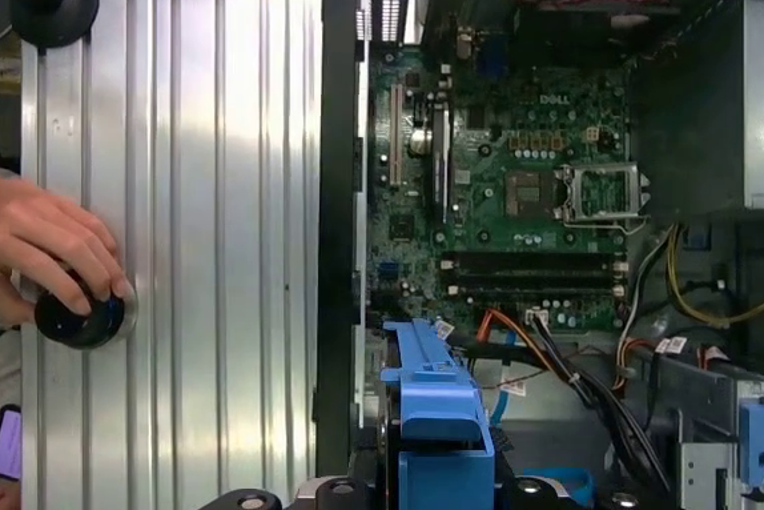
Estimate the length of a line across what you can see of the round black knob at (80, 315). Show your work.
Real size ≈ 6.4 cm
Endpoints: (42, 295), (115, 335)
Size in the image = √((115 − 42)² + (335 − 295)²) = 83 px
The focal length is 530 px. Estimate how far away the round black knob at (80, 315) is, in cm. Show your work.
Distance from the camera = focal length × real size ÷ size in the image = 530 × 6.4 ÷ 83 = 40.9 cm
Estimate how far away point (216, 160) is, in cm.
47.4
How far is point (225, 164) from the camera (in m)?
0.47
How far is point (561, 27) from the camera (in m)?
0.35
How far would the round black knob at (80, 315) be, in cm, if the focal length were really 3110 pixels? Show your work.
Distance from the camera = focal length × real size ÷ size in the image = 3110 × 6.4 ÷ 83 = 239.8 cm
